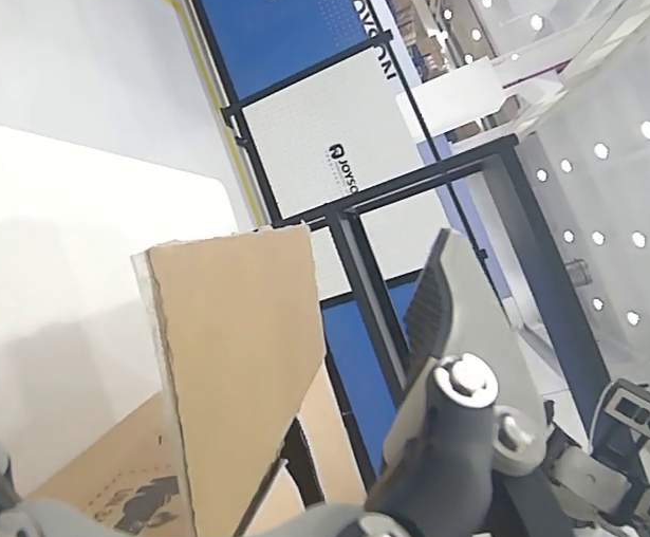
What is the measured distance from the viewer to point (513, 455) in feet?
0.285

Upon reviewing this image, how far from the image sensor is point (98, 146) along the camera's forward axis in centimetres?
165.7

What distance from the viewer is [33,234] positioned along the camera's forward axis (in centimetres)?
34.9

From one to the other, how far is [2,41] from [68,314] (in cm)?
138.3

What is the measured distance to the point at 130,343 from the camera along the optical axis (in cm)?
44.6

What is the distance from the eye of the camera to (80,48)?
5.670 feet

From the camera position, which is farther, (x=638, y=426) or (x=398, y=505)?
(x=638, y=426)

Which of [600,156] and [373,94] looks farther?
[600,156]

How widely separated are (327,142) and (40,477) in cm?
303.1

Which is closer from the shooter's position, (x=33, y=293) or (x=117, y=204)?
(x=33, y=293)

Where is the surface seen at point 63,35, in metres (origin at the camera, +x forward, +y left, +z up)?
(1.631, 0.937, 0.858)

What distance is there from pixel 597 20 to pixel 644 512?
5.477m

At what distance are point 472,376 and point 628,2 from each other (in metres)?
5.308

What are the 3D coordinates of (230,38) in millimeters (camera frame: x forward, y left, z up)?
(3225, 594, 1535)

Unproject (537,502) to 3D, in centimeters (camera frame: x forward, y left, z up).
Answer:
(8.7, -3.1, -3.5)

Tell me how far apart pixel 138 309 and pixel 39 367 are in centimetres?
16.1

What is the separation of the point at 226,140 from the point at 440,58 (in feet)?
10.310

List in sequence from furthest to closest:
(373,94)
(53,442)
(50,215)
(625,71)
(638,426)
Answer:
(625,71)
(373,94)
(638,426)
(50,215)
(53,442)

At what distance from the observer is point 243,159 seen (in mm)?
3293

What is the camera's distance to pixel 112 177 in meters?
0.496

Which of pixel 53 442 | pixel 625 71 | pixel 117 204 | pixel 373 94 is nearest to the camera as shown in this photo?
pixel 53 442

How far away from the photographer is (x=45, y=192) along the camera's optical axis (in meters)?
0.378

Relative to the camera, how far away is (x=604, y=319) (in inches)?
247.66
